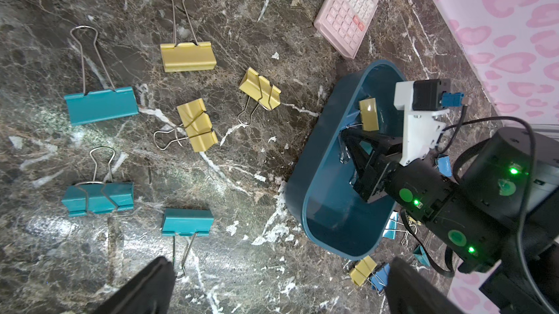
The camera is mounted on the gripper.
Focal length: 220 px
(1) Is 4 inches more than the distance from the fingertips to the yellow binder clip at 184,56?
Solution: No
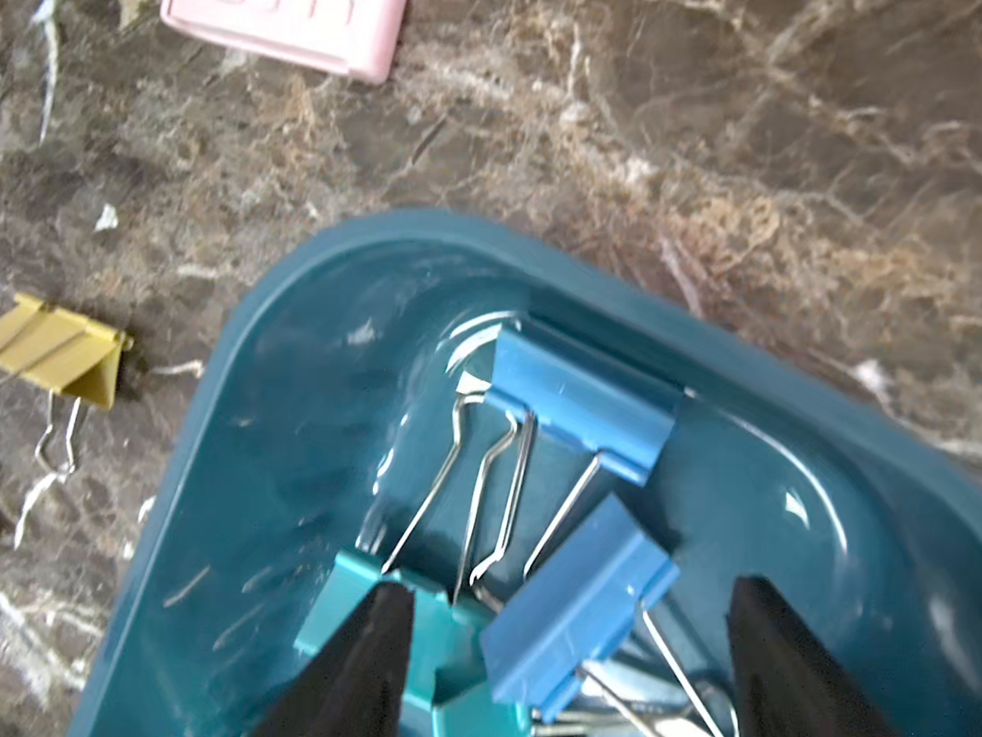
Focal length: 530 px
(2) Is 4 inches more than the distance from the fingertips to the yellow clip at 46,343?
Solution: No
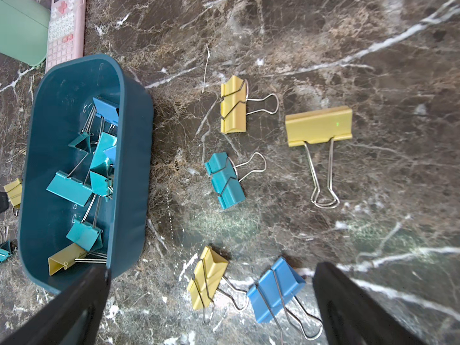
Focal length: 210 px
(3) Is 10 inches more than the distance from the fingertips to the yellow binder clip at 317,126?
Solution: Yes
